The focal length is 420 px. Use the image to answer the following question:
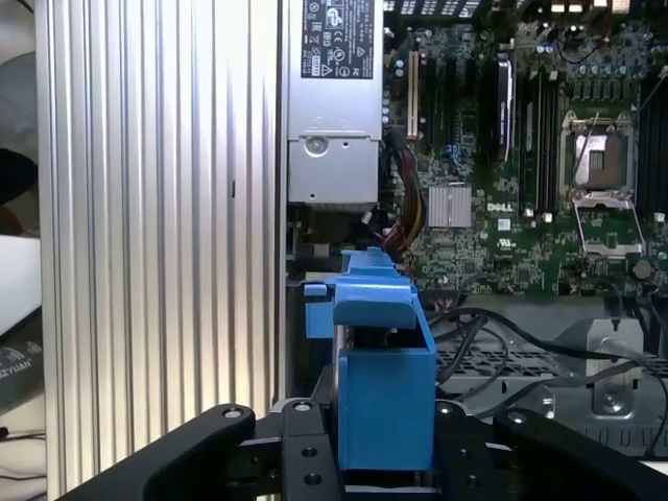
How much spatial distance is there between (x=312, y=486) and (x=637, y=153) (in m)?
0.499

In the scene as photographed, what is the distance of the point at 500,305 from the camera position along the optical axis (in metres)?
0.450

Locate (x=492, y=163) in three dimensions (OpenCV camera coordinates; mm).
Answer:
(166, -97, 431)

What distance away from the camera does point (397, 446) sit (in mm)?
97

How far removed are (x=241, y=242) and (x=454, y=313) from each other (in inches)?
9.56

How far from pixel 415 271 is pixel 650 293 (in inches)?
9.91

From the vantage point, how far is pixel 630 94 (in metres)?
0.426

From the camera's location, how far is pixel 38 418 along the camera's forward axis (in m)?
0.501

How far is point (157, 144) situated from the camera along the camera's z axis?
0.455m

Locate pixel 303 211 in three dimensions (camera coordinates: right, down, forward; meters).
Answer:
(-0.023, -0.035, 0.324)

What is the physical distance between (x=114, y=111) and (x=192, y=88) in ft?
0.297

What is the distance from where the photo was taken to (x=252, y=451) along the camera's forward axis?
0.325 ft

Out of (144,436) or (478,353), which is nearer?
(478,353)

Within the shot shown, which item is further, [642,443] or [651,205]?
[651,205]

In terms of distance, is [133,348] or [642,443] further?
[133,348]

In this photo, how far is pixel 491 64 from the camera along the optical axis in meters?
0.395

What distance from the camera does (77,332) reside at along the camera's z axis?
0.464 meters

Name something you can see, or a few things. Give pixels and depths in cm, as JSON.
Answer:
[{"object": "disk", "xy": [383, 392], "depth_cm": 9.8}]
